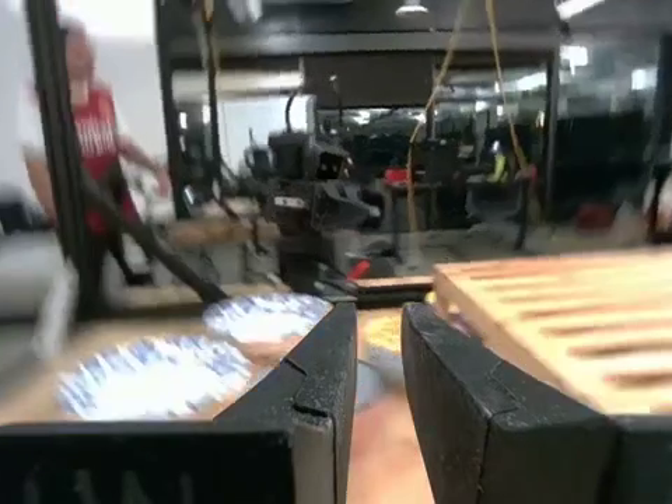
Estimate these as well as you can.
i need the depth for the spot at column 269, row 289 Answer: 87.9 centimetres.
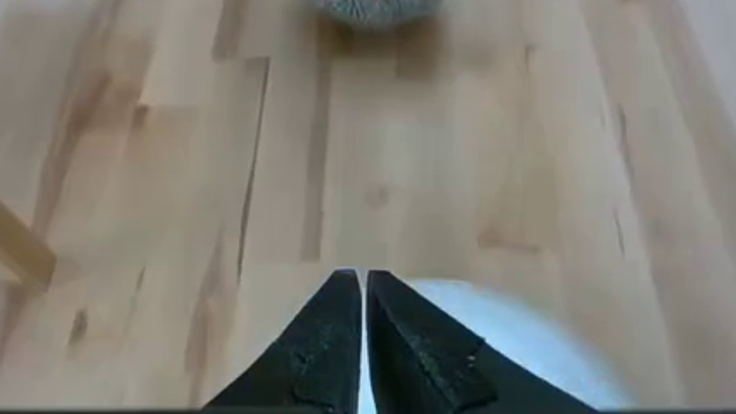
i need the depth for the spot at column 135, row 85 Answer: 36.8 centimetres.
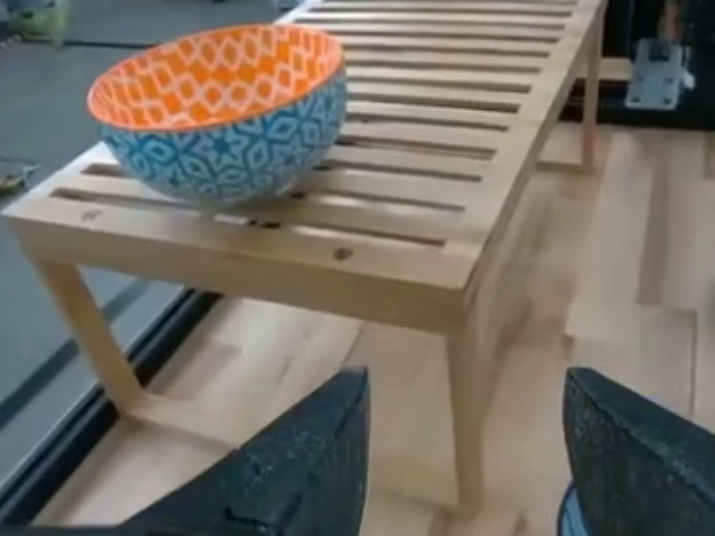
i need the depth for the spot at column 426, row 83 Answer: 40.2 centimetres.
